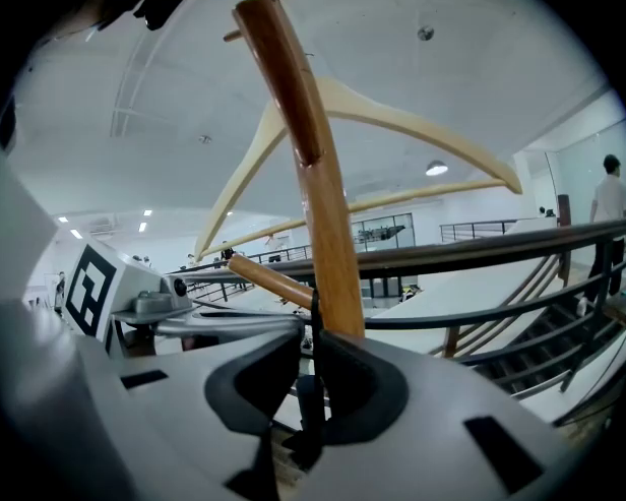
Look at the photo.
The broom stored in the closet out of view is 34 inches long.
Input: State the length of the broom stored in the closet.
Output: 34 inches
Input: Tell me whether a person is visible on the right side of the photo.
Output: Yes, a person is standing at the right edge.
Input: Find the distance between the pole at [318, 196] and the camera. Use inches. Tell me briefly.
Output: Somewhere near 4.1 inches.
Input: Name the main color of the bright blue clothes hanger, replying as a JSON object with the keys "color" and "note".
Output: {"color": "pale cream", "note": "The hanger is not bright blue; it is a pale, wood-like color."}
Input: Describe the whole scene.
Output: A gripper with dark fingertips is in front of a brown wooden stand that has a pale hanger on it. Behind it are curved dark railings and a bright indoor space with a white ceiling and lights. A black-and-white square marker is on the left, and someone is standing on the right.
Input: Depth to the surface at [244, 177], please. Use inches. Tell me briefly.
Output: 5.9 inches.
